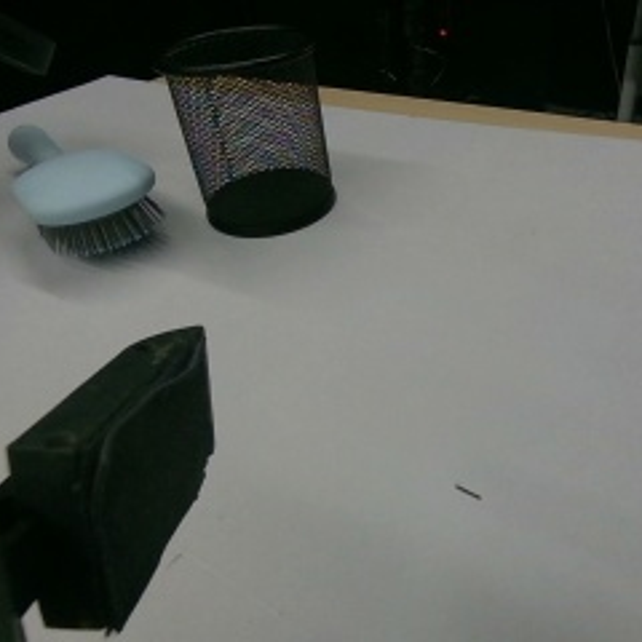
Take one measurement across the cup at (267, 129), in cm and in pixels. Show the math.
Actual span: about 7.8 cm
Opposite edges: (185, 141), (323, 122)
Apparent span = sqrt((323 - 185)^2 + (141 - 122)^2) = 139 px
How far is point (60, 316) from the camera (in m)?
0.299
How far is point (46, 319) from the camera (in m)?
0.299
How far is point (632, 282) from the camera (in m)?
0.285
